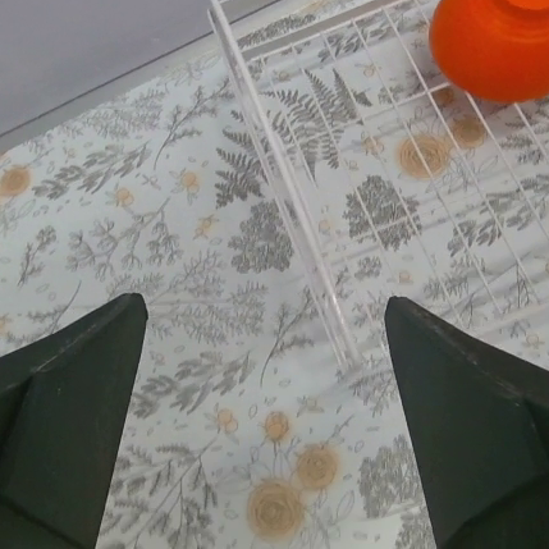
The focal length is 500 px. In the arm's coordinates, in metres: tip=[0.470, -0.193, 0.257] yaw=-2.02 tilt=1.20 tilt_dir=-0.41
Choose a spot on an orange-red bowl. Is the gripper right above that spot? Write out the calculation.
Orange-red bowl: at (513, 27)
Going straight down, the gripper lands at: (299, 372)
Offset right in the picture ≈ 0.146 m
Offset up in the picture ≈ 0.208 m
Picture right, in the arm's axes = (cos(yaw), sin(yaw)) = (cos(-2.02), sin(-2.02)) = (-0.434, -0.901)
Picture up, in the arm's axes = (-sin(yaw), cos(yaw)) = (0.901, -0.434)
Move = offset right × picture right + offset up × picture up = 0.146 × (-0.434, -0.901) + 0.208 × (0.901, -0.434) = (0.124, -0.222) m
New position = tip + move = (0.470, -0.193) + (0.124, -0.222) = (0.594, -0.415) m
Distance to move = √(0.124² + (-0.222)²) = 0.254 m
Lined up (within 0.02 m)? 0.254 ≥ 0.02, so no
